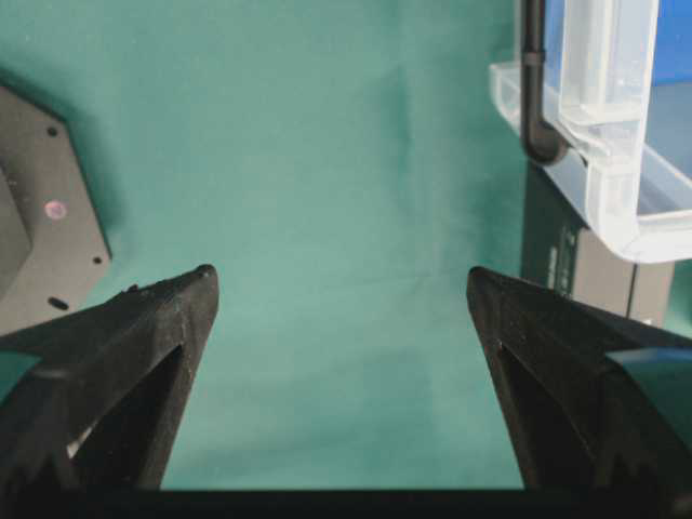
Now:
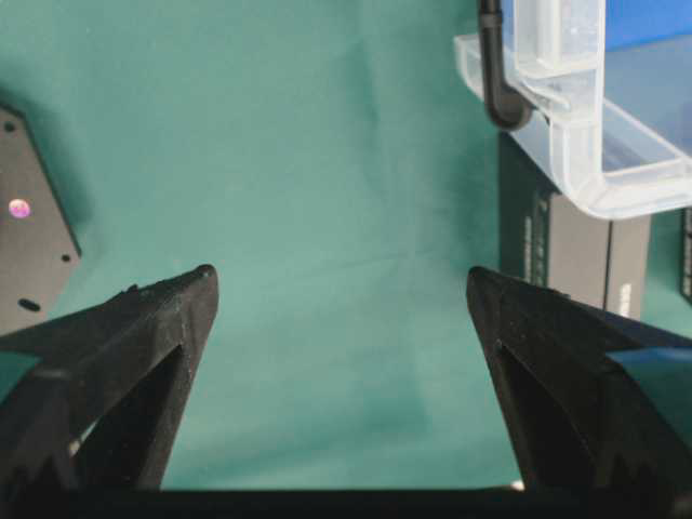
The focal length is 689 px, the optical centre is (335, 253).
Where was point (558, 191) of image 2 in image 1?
[588, 229]
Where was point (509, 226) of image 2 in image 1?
[533, 254]
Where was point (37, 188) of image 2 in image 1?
[74, 190]
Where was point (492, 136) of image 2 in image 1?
[522, 164]
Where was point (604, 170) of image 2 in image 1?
[639, 214]
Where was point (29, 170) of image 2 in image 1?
[68, 172]
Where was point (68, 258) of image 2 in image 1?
[99, 261]
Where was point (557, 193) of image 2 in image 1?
[586, 229]
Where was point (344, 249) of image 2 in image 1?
[368, 265]
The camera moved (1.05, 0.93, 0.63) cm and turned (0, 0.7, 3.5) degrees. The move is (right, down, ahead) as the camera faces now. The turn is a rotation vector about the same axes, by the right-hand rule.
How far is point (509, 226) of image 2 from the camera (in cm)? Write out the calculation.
In image 1: (533, 254)
Lens distortion: small
Without the rotation = (533, 254) rotated by (0, -0.7, -3.5) degrees = (524, 242)
Parallax in y = 242 - 226 = 16 px
Pixels from centre = 242 - 253 = -11 px
Depth = (focal length * move down - pixels from centre * move ahead) / parallax = (689 * 0.93 - (-11) * 0.63) / 16 = (640.77 - (-6.93)) / 16 = 647.7 / 16 = 40.5 cm
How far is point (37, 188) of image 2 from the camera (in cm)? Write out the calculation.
In image 1: (74, 190)
Lens distortion: small
Without the rotation = (74, 190) rotated by (0, -0.7, -3.5) degrees = (61, 206)
Parallax in x = 61 - 37 = 24 px
Pixels from centre = 61 - 335 = -274 px
Depth = (focal length * move right - pixels from centre * move ahead) / parallax = (689 * 1.05 - (-274) * 0.63) / 24 = (723.45 - (-172.62)) / 24 = 896.07 / 24 = 37.3 cm
